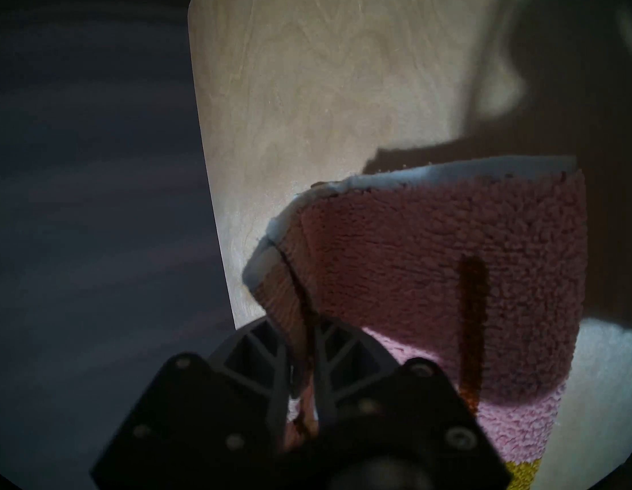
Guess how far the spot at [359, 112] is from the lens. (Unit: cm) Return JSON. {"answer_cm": 14}
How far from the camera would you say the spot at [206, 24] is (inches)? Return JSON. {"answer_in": 9}
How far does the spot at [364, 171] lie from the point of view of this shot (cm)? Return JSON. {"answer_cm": 14}
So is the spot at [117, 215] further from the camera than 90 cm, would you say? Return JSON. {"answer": false}
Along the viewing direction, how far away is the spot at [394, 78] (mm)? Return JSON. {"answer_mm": 119}
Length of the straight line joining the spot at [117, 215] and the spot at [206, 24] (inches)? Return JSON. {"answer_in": 23}
